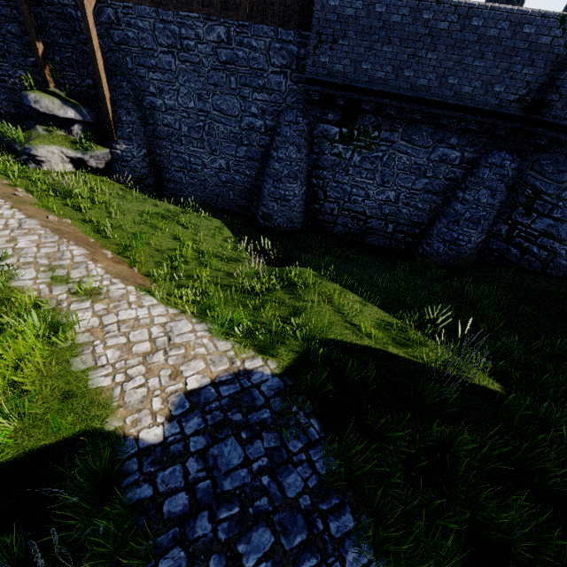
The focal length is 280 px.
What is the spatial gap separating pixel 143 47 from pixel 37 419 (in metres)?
14.9

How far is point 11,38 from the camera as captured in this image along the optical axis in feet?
40.9

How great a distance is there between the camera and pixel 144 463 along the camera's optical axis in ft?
13.0

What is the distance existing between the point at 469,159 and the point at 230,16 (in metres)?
10.8

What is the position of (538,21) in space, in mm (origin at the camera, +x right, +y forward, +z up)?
(7658, 8523, 7871)

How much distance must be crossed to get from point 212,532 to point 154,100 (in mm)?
16264

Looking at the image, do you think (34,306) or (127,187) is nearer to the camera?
(34,306)

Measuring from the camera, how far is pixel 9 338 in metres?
4.89

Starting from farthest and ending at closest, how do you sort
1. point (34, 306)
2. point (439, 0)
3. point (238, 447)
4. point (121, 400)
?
point (439, 0) > point (34, 306) > point (121, 400) > point (238, 447)

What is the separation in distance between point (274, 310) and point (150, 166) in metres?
12.6

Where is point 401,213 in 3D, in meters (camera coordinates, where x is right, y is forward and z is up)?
(5.59, 13.39, 3.33)

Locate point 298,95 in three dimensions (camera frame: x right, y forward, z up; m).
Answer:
(0.61, 11.76, 7.81)

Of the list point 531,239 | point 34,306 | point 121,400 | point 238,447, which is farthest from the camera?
point 531,239

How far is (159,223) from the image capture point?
11234mm

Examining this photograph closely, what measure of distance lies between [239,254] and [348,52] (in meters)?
8.34

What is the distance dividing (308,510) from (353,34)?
13.3 m

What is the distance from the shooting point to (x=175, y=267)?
356 inches

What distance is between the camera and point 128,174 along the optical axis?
1455 cm

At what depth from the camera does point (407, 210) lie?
13242 mm

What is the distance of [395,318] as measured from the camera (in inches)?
306

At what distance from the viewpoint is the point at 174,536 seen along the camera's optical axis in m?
3.43

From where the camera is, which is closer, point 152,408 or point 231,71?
point 152,408

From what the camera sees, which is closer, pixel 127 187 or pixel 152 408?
pixel 152 408
